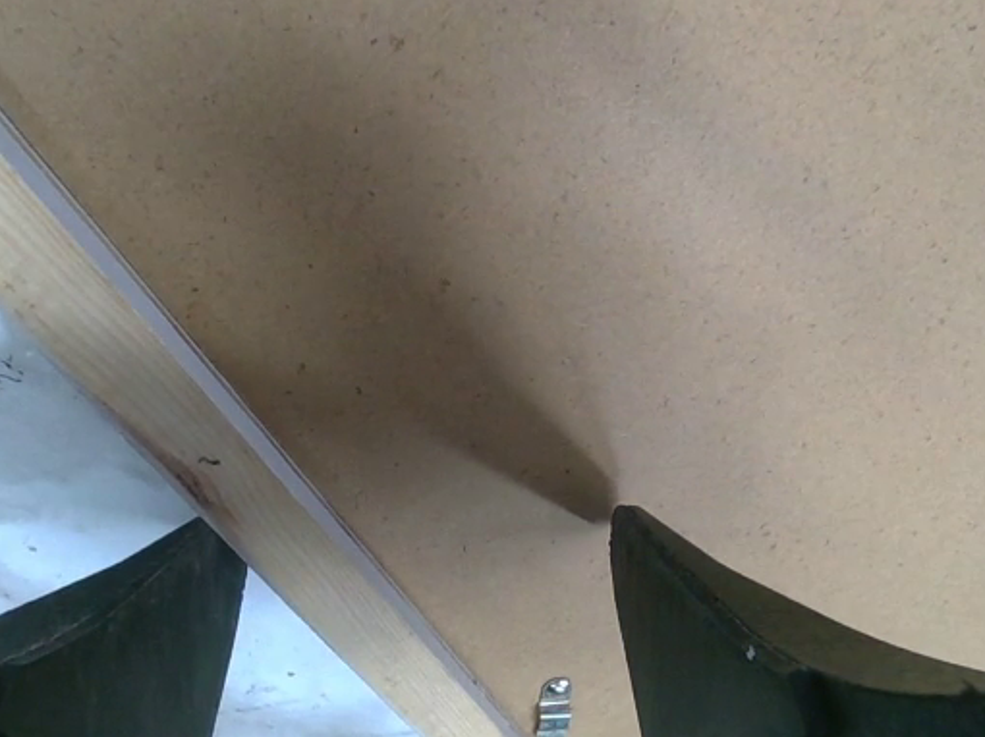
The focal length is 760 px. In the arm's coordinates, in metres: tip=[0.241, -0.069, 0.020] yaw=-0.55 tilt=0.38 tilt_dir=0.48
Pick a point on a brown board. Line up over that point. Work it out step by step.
Brown board: at (539, 238)
Where the gripper would land: (427, 520)
Gap right in the image ≈ 0.020 m
Gap up in the image ≈ 0.056 m
Image right, in the arm's axes = (cos(yaw), sin(yaw)) = (cos(-0.55), sin(-0.55)) = (0.853, -0.523)
Image up, in the arm's axes = (-sin(yaw), cos(yaw)) = (0.523, 0.853)
Move = gap right × image right + gap up × image up = 0.020 × (0.853, -0.523) + 0.056 × (0.523, 0.853) = (0.046, 0.037) m
New position = tip + move = (0.241, -0.069) + (0.046, 0.037) = (0.287, -0.032) m
Distance to move = √(0.046² + 0.037²) = 0.059 m
Already lined up (within 0.02 m)? 0.059 ≥ 0.02, so no
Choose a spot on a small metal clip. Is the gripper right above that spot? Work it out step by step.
Small metal clip: at (557, 691)
Where the gripper would land: (427, 520)
Gap right in the image ≈ 0.031 m
Gap up in the image ≈ -0.058 m
Image right, in the arm's axes = (cos(yaw), sin(yaw)) = (cos(-0.55), sin(-0.55)) = (0.853, -0.523)
Image up, in the arm's axes = (-sin(yaw), cos(yaw)) = (0.523, 0.853)
Move = gap right × image right + gap up × image up = 0.031 × (0.853, -0.523) + (-0.058) × (0.523, 0.853) = (-0.004, -0.066) m
New position = tip + move = (0.241, -0.069) + (-0.004, -0.066) = (0.237, -0.135) m
Distance to move = √((-0.004)² + (-0.066)²) = 0.066 m
Lined up (within 0.02 m)? 0.066 ≥ 0.02, so no
